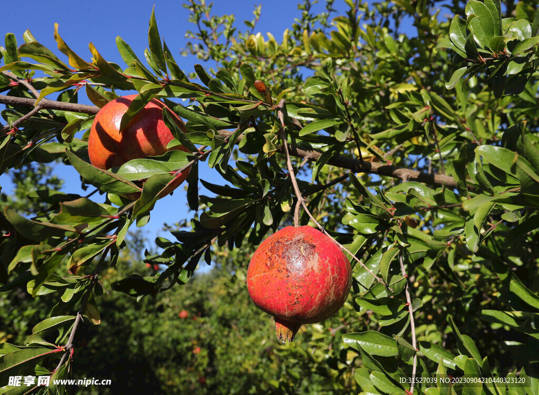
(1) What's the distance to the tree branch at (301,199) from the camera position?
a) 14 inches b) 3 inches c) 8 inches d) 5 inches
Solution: a)
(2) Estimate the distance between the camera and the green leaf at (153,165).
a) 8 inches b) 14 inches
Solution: b)
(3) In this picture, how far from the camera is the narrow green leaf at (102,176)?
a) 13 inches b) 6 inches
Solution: a)
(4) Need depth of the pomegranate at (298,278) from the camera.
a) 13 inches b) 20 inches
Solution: a)
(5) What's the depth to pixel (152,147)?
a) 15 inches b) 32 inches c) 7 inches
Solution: a)
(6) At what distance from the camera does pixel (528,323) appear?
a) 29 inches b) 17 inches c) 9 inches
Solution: b)
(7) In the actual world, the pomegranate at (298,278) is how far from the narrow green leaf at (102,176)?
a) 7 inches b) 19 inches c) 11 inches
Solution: a)
